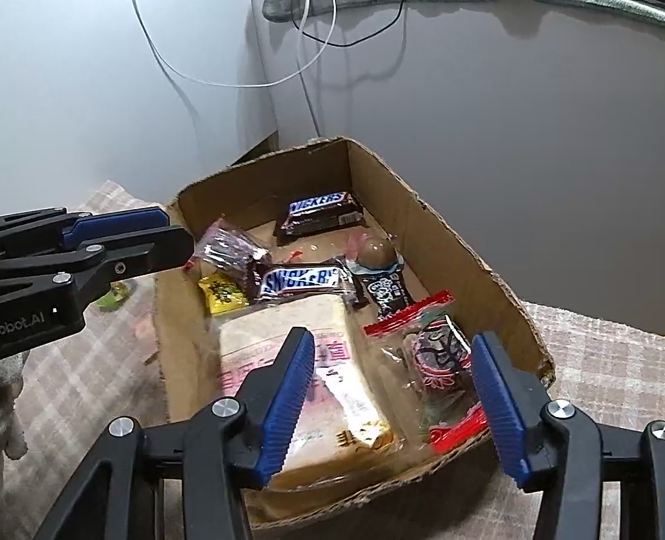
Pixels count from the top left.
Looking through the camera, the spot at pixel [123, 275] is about 132 mm away.
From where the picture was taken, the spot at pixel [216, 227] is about 267 mm away.
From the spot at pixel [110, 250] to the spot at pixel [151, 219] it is 47 mm.
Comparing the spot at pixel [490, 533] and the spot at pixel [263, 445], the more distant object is the spot at pixel [490, 533].
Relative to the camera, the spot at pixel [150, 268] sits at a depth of 142 mm.
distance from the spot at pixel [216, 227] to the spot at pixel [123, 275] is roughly 140 mm
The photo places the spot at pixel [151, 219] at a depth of 176 mm.
